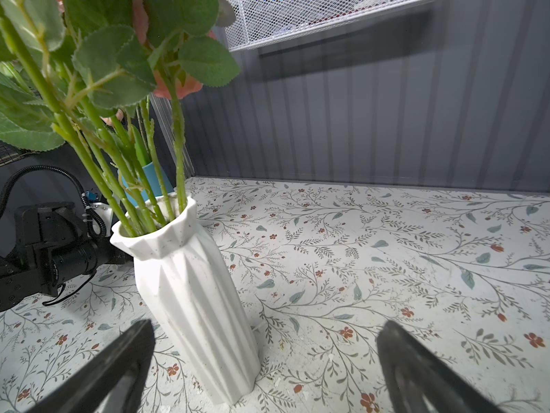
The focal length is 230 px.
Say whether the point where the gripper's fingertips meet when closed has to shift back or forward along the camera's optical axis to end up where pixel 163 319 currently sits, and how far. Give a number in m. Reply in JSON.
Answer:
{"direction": "forward", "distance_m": 0.106}

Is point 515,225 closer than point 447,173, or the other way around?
point 515,225

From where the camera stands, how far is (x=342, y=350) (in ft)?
1.023

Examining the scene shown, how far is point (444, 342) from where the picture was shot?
299 mm

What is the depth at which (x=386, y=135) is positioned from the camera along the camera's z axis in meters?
0.579

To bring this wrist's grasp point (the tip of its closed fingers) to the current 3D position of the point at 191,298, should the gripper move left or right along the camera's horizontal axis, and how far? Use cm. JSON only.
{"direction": "left", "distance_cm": 6.6}

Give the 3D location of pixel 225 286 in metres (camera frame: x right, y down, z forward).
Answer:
(-0.049, 0.073, 0.224)

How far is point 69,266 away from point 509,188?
34.70 inches

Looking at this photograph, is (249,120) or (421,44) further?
(249,120)

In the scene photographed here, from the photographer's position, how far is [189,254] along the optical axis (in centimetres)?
19.0

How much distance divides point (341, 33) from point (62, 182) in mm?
798

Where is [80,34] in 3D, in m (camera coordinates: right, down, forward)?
(-0.105, -0.086, 0.118)

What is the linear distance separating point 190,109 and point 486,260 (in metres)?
0.872

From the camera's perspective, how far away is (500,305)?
1.063 ft

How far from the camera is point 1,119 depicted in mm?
160

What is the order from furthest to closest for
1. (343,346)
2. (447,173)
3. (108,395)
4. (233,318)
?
(447,173), (343,346), (233,318), (108,395)

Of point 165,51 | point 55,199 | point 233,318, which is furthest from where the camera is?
point 55,199

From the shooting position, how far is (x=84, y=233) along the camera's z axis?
1.299ft

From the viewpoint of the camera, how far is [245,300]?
0.401 meters

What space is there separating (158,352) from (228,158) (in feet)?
2.057

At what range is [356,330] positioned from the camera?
1.077ft

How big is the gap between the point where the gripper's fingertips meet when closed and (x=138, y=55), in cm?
13.8

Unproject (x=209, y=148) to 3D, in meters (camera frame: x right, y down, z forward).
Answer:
(-0.253, -0.209, 0.868)

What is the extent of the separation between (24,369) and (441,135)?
897 millimetres

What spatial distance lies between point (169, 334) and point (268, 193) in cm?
50.8

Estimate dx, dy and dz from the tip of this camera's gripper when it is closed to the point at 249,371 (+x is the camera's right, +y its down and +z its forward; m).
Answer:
(-0.026, 0.135, 0.181)
